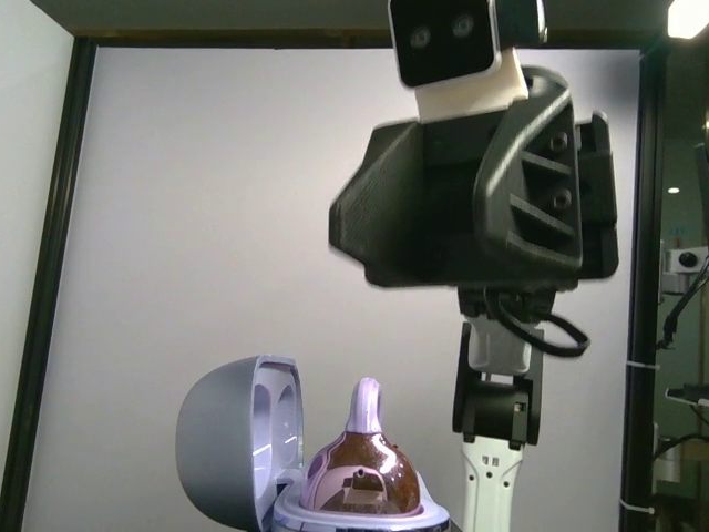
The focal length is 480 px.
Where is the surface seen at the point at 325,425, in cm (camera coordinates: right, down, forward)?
(-4.9, 26.6, 80.4)

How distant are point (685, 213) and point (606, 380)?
2.172 m

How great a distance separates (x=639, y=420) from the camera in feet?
2.305

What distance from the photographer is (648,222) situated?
2.418ft

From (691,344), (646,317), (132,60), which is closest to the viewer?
(646,317)

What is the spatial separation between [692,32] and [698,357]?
2269 mm

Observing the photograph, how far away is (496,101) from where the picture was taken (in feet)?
0.638

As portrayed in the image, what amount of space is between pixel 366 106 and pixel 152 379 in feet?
2.034

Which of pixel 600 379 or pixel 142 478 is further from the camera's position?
pixel 142 478

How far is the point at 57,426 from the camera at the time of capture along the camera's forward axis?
881 millimetres

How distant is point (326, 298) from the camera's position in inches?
32.69

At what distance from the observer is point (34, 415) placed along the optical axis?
2.873 feet

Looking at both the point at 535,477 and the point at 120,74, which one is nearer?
the point at 535,477

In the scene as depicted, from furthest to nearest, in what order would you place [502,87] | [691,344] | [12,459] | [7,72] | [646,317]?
[691,344] → [12,459] → [7,72] → [646,317] → [502,87]

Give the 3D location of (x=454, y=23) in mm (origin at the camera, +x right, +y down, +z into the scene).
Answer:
(41, -98, 195)

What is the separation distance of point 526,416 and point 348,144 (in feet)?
1.806

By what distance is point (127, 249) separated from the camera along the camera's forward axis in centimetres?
90.1

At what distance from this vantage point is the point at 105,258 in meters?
0.907

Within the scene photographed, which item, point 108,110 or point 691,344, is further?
point 691,344

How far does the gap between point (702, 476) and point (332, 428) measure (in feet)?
8.483

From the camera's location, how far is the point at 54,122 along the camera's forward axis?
907 millimetres

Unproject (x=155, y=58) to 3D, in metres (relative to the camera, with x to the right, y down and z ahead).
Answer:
(-0.387, -0.404, 0.937)

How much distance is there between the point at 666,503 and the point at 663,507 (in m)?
0.024
